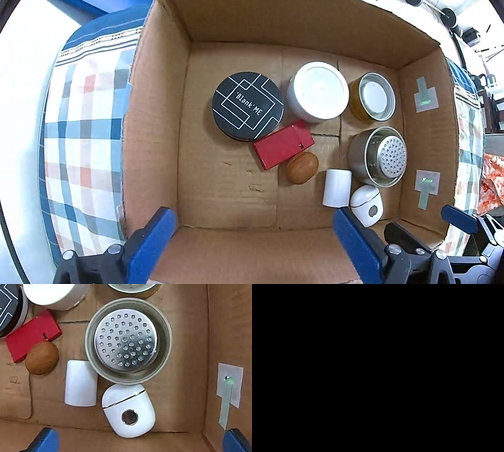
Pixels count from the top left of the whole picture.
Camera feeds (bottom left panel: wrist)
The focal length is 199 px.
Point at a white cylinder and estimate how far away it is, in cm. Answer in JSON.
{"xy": [81, 383], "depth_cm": 18.7}
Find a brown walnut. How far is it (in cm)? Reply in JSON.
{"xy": [42, 357], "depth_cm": 19.2}
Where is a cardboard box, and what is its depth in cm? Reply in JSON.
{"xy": [235, 334], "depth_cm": 13.8}
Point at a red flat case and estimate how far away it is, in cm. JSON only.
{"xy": [33, 339], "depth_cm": 19.7}
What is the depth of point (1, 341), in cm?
20.7
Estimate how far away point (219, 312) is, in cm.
16.7
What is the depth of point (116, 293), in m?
0.18
